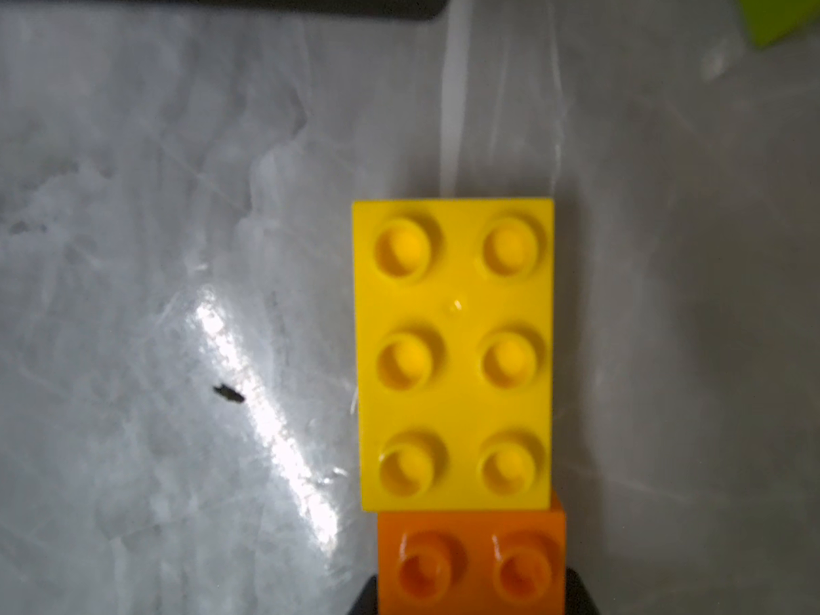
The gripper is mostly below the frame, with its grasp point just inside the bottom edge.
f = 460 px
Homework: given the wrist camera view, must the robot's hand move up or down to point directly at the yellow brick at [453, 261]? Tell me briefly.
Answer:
Up, as the camera sees it.
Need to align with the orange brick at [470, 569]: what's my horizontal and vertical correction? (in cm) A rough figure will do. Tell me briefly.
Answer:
Shift it 0 cm to the right and 2 cm up.
